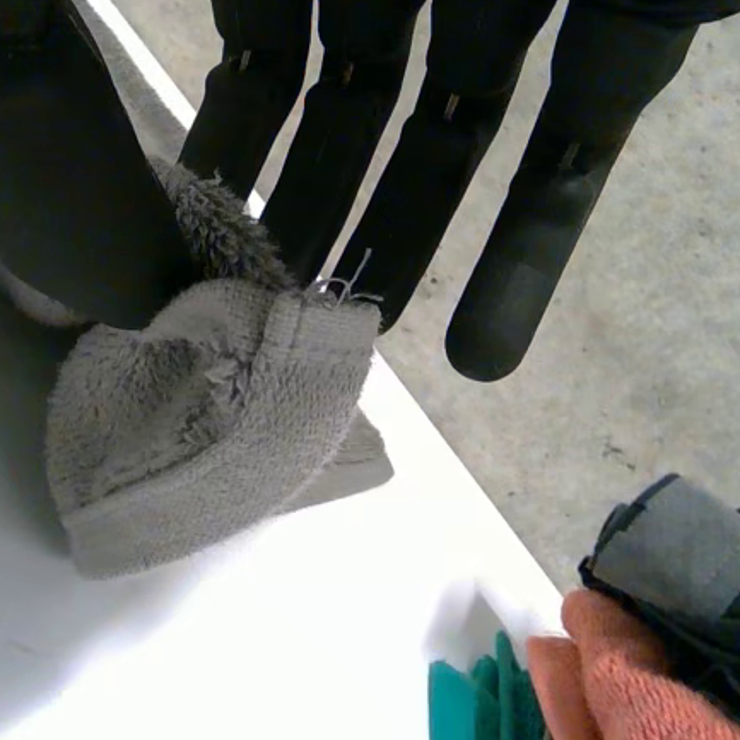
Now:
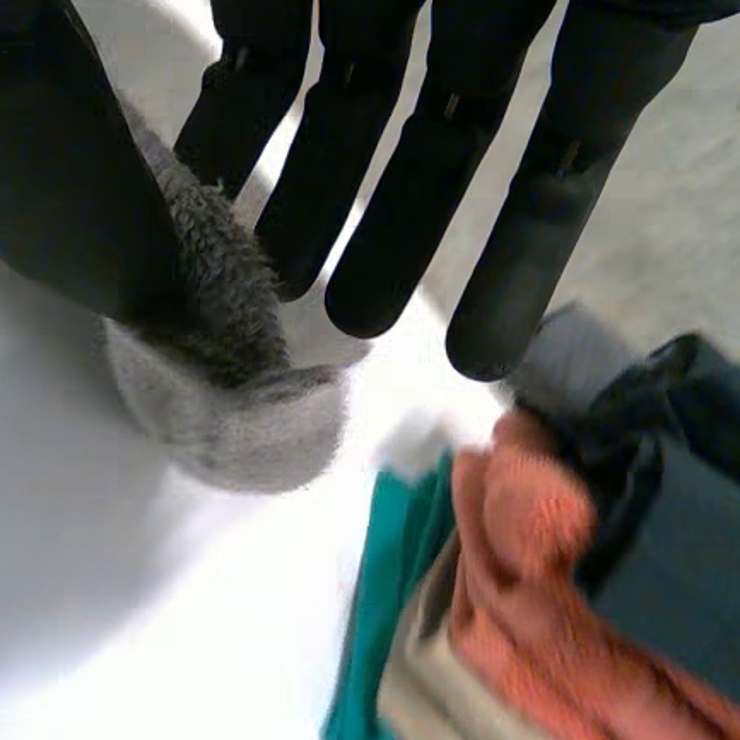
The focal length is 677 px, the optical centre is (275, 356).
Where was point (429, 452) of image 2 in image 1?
[477, 632]
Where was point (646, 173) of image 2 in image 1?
[670, 309]
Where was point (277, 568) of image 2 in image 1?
out of view
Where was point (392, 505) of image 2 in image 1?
[454, 709]
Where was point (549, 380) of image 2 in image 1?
[664, 570]
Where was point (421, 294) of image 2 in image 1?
[434, 434]
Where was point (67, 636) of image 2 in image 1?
out of view
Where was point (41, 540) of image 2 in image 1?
out of view
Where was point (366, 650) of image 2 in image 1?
out of view
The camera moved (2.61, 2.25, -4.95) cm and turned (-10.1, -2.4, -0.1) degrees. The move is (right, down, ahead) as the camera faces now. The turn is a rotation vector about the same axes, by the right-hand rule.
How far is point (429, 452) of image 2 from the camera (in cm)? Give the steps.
In image 1: (477, 632)
Lens distortion: small
Without the rotation = (477, 632) rotated by (10.1, 2.4, 0.1) degrees = (496, 504)
Parallax in x = 496 − 429 = 67 px
Pixels from centre = 496 − 275 = 221 px
Depth = (focal length × move right − pixels from centre × move ahead) / parallax = (677 × 2.61 − 221 × (-4.95)) / 67 = (1766.97 − (-1093.95)) / 67 = 2860.92 / 67 = 42.7 cm
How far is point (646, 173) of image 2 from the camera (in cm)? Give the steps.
In image 1: (670, 309)
Lens distortion: small
Without the rotation = (670, 309) rotated by (10.1, 2.4, 0.1) degrees = (721, 184)
Parallax in x = 721 − 646 = 75 px
Pixels from centre = 721 − 275 = 446 px
Depth = (focal length × move right − pixels from centre × move ahead) / parallax = (677 × 2.61 − 446 × (-4.95)) / 75 = (1766.97 − (-2207.7)) / 75 = 3974.67 / 75 = 53.0 cm
